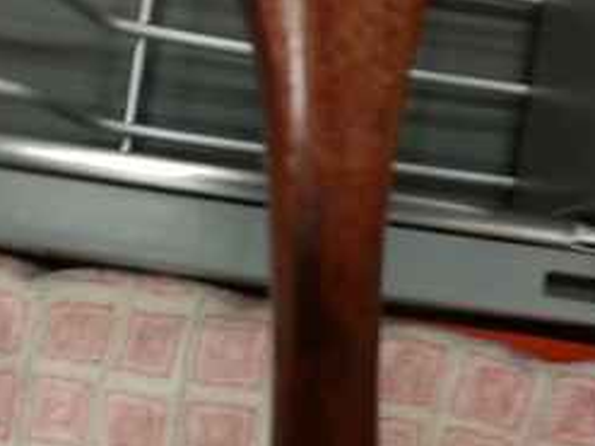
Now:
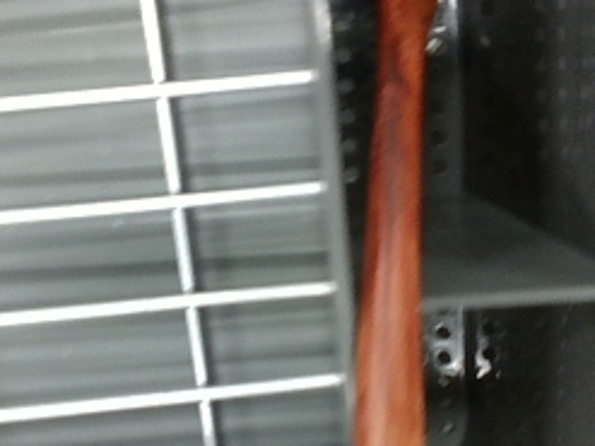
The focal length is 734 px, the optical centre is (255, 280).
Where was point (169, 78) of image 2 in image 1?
out of view
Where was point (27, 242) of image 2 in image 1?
out of view
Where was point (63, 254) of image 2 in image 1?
out of view
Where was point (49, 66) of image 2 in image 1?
out of view
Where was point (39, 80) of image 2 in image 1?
out of view
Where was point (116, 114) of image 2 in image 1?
out of view
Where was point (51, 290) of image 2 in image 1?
out of view
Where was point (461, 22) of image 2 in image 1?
out of view
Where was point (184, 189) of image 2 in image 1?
out of view
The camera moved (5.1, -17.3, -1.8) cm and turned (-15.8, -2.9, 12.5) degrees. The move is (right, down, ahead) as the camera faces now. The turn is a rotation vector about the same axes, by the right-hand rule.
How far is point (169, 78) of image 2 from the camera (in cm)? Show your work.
Match in image 1: out of view, so can't triangulate
Estimated depth ≈ 20.9 cm
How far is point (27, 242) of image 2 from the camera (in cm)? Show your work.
Match in image 1: out of view, so can't triangulate
Estimated depth ≈ 22.6 cm
